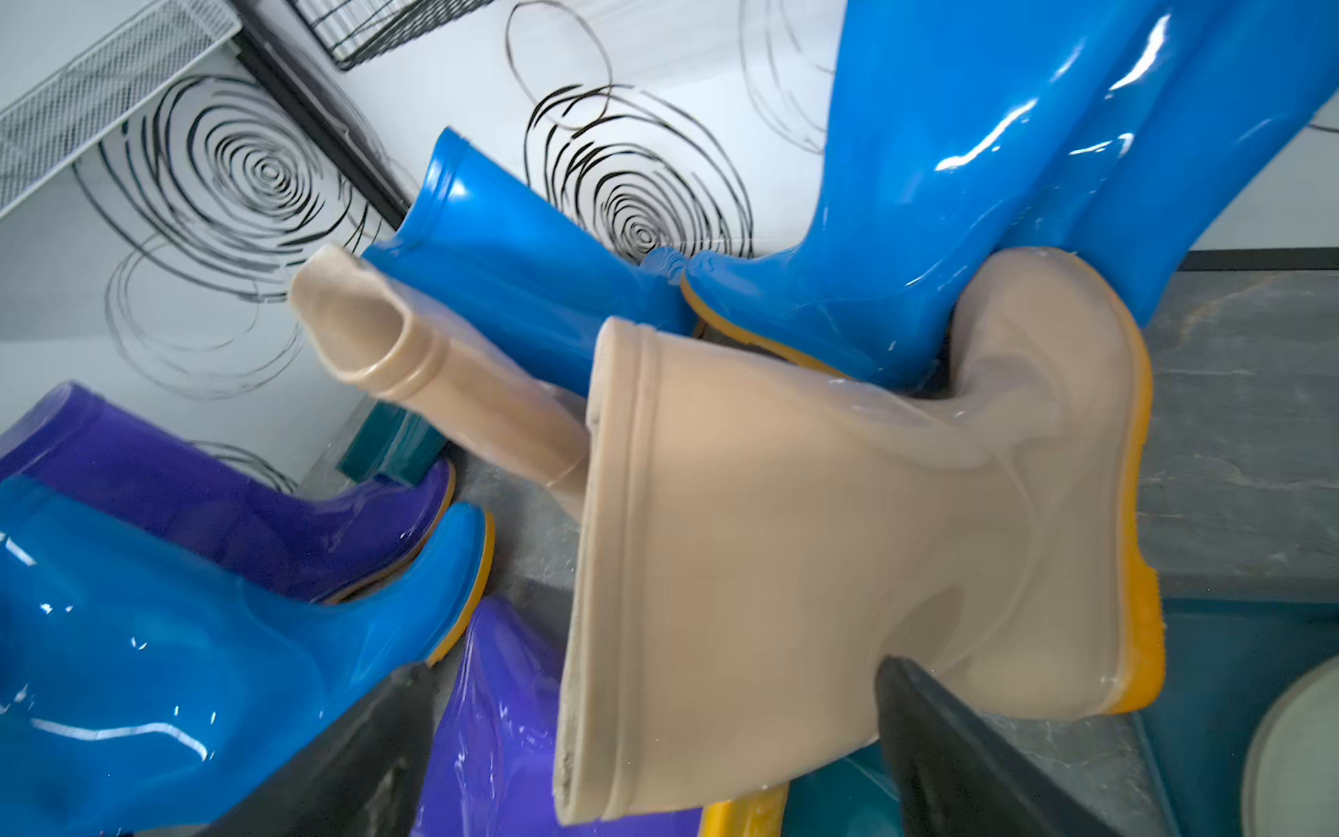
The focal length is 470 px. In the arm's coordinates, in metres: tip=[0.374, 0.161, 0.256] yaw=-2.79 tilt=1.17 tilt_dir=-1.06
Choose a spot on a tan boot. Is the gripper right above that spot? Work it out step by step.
Tan boot: at (820, 524)
Going straight down, the gripper lands at: (740, 734)
Error right in the image: about 0.038 m
Error up in the image: about 0.059 m
Image right, in the arm's axes = (cos(yaw), sin(yaw)) = (cos(-2.79), sin(-2.79)) = (-0.939, -0.344)
Image up, in the arm's axes = (-sin(yaw), cos(yaw)) = (0.344, -0.939)
Move = error right * image right + error up * image up = 0.038 * (-0.939, -0.344) + 0.059 * (0.344, -0.939) = (-0.015, -0.068) m
Goal = tip + move = (0.374, 0.161) + (-0.015, -0.068) = (0.359, 0.093) m
Distance to move = sqrt((-0.015)^2 + (-0.068)^2) = 0.070 m
Lined up (within 0.02 m)? 0.070 >= 0.02, so no
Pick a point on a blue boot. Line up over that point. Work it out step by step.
Blue boot: at (174, 678)
Going straight down, the gripper lands at: (740, 734)
Error right in the image: about -0.318 m
Error up in the image: about 0.034 m
Image right, in the arm's axes = (cos(yaw), sin(yaw)) = (cos(-2.79), sin(-2.79)) = (-0.939, -0.344)
Image up, in the arm's axes = (-sin(yaw), cos(yaw)) = (0.344, -0.939)
Move = error right * image right + error up * image up = -0.318 * (-0.939, -0.344) + 0.034 * (0.344, -0.939) = (0.310, 0.077) m
Goal = tip + move = (0.374, 0.161) + (0.310, 0.077) = (0.684, 0.238) m
Distance to move = sqrt(0.310^2 + 0.077^2) = 0.319 m
Already lined up (within 0.02 m)? 0.319 >= 0.02, so no
